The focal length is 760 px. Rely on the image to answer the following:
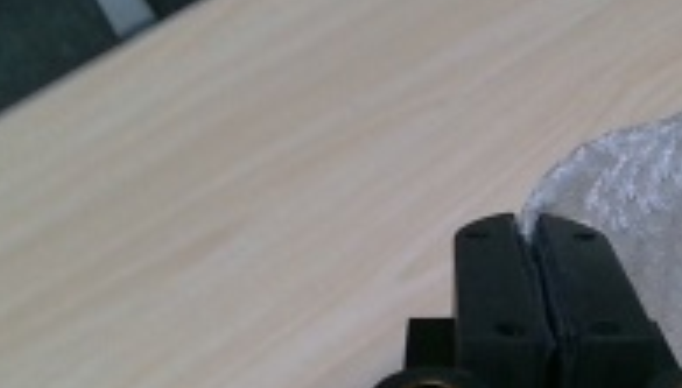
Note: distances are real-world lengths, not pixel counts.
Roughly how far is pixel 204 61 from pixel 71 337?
12.4 cm

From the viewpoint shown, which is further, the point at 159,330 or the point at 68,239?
the point at 68,239

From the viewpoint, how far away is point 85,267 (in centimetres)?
28.7

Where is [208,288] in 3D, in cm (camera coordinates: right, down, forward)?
(-4.4, 3.3, 26.8)

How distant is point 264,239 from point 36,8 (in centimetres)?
139.9

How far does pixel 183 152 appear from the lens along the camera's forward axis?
0.306 metres

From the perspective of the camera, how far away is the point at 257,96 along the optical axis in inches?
12.31

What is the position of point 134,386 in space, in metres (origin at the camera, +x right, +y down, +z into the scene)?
(-0.066, 0.063, 0.255)

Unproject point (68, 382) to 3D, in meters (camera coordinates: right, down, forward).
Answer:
(-0.088, 0.063, 0.262)

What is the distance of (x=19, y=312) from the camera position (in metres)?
0.284

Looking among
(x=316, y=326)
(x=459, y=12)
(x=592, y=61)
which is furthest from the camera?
(x=459, y=12)

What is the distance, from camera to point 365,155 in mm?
282

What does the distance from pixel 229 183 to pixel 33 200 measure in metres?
0.078

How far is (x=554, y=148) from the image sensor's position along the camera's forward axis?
0.860ft

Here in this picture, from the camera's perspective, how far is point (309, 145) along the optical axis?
29.1cm

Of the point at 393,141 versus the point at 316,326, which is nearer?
the point at 316,326

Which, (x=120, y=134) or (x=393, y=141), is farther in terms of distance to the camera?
(x=120, y=134)

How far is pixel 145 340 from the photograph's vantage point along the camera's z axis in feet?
0.864

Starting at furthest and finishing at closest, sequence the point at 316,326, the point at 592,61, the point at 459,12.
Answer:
the point at 459,12 > the point at 592,61 > the point at 316,326

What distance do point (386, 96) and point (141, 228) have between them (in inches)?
4.01

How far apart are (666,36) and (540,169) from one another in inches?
2.98

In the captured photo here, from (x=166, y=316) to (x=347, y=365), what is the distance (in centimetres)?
6.8

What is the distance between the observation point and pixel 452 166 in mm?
269
